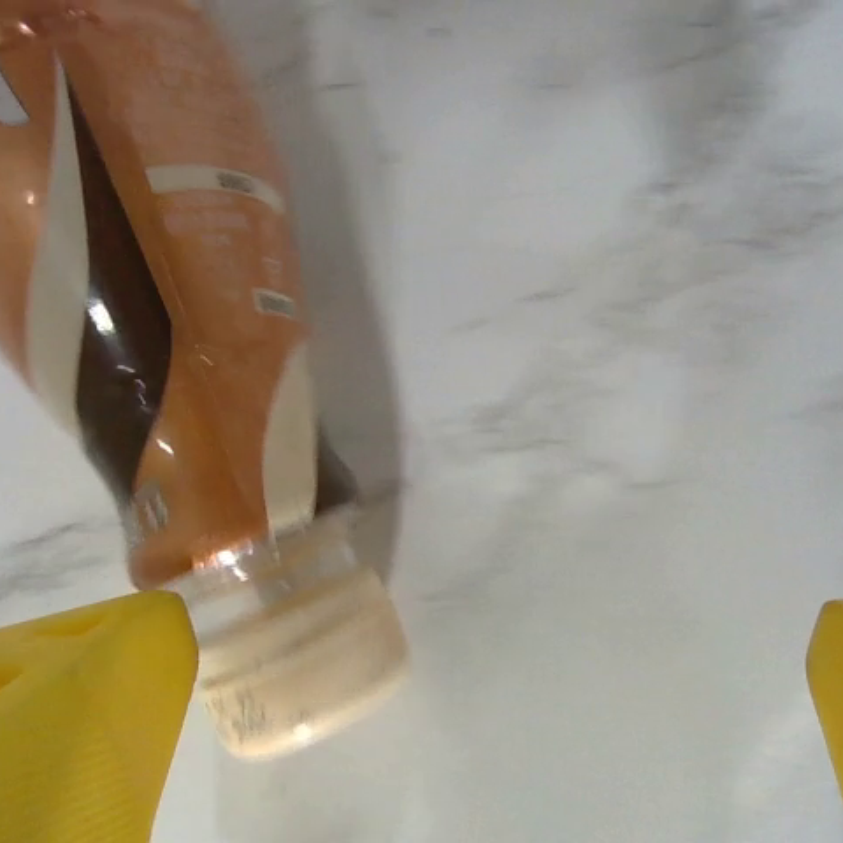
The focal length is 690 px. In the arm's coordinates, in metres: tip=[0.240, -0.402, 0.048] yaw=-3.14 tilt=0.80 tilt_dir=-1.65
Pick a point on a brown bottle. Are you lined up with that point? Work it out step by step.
Brown bottle: at (113, 229)
Going straight down, the gripper lands at: (486, 628)
Offset right in the image: about -0.055 m
Offset up in the image: about 0.052 m
Image right, in the arm's axes = (cos(yaw), sin(yaw)) = (cos(-3.14), sin(-3.14)) = (-1.000, -0.002)
Image up, in the arm's axes = (-sin(yaw), cos(yaw)) = (0.002, -1.000)
Move = offset right * image right + offset up * image up = -0.055 * (-1.000, -0.002) + 0.052 * (0.002, -1.000) = (0.055, -0.052) m
New position = tip + move = (0.240, -0.402) + (0.055, -0.052) = (0.295, -0.454) m
Length of the move = sqrt(0.055^2 + (-0.052)^2) = 0.076 m
Lined up (within 0.02 m)? 0.076 >= 0.02, so no
